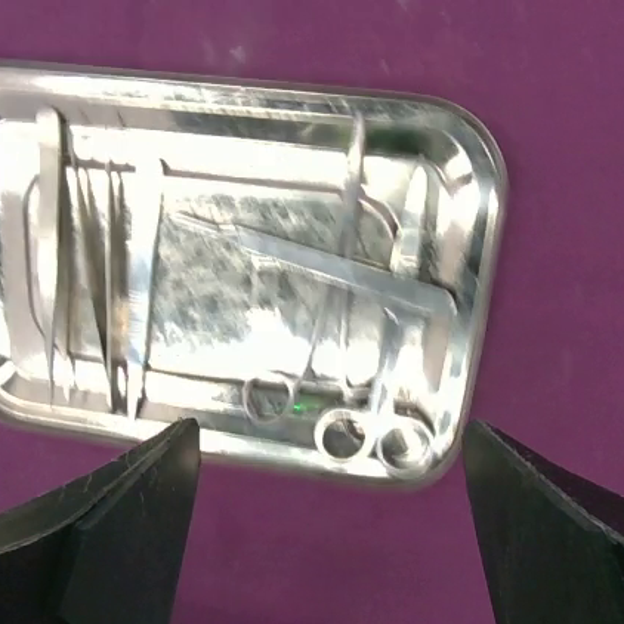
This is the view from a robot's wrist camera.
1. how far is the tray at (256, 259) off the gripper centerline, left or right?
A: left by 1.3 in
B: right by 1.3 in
A
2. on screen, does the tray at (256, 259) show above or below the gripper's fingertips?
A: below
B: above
B
